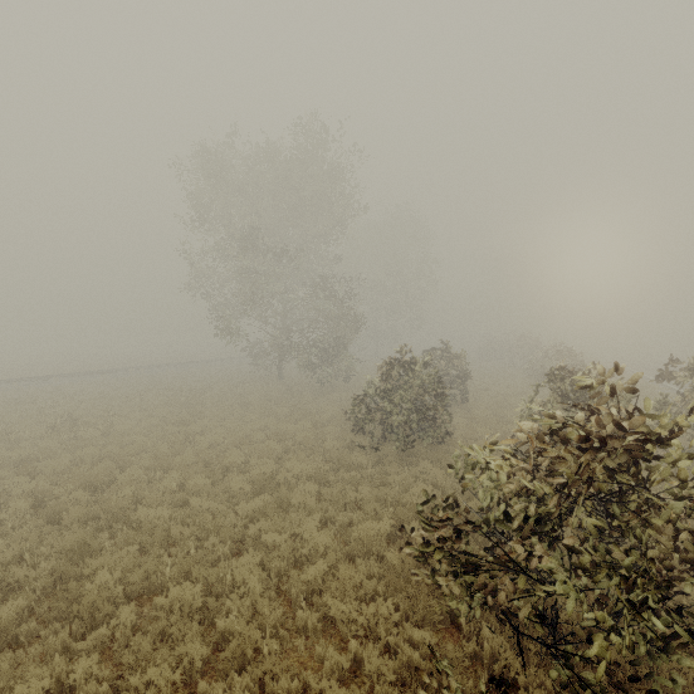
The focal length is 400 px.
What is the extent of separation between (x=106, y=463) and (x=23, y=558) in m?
3.83

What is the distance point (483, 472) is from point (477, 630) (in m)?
2.24

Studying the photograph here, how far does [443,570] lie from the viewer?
4.61m

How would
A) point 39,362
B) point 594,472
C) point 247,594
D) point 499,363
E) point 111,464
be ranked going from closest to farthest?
1. point 594,472
2. point 247,594
3. point 111,464
4. point 499,363
5. point 39,362

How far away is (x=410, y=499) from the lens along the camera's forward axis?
9.71m

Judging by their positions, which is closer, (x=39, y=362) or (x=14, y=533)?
(x=14, y=533)

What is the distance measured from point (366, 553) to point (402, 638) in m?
2.32

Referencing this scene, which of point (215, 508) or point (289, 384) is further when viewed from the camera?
point (289, 384)

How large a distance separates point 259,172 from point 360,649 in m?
26.4

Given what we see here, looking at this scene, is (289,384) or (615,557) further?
(289,384)

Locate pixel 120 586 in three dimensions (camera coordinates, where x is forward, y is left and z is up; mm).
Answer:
(6313, 3630, -3835)

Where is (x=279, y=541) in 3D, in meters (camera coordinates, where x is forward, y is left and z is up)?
(7.69, 1.30, -3.77)

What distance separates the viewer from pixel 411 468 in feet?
39.2

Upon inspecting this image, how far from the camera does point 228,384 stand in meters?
29.3

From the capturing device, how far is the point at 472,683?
474cm

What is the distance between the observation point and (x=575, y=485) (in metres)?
3.58

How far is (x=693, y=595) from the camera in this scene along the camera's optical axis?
6285 mm

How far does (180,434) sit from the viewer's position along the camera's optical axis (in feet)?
51.8

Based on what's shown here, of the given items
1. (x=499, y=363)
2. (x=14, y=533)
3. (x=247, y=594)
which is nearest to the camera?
(x=247, y=594)

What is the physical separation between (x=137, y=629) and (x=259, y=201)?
83.7ft

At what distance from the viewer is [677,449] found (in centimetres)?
392
